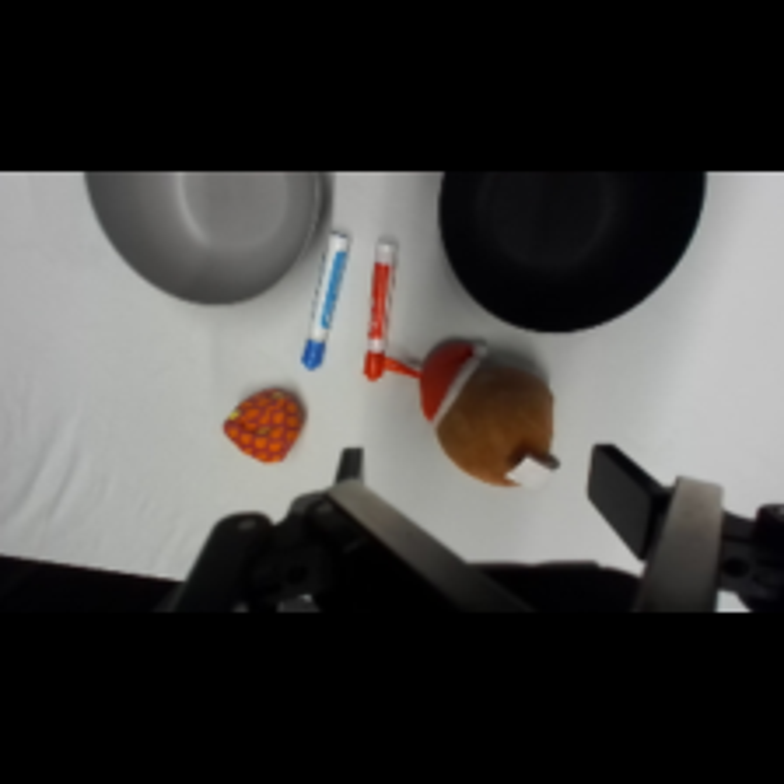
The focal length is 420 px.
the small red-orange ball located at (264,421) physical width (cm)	6
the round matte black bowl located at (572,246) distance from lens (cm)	35
